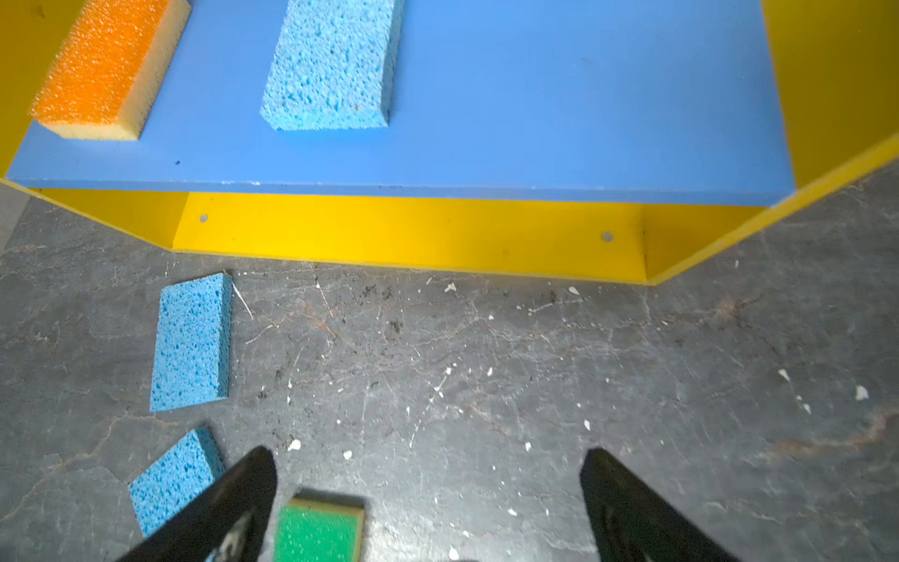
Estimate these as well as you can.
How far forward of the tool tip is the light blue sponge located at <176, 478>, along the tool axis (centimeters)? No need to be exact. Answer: ~12 cm
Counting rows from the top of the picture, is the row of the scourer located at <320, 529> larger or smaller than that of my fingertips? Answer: larger
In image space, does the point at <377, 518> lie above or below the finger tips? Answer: below
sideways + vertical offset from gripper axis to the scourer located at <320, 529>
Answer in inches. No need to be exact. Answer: 3 in to the left, 7 in down
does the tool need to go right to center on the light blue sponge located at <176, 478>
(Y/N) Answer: N
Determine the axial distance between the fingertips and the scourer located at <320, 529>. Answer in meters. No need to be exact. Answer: ~0.08 m
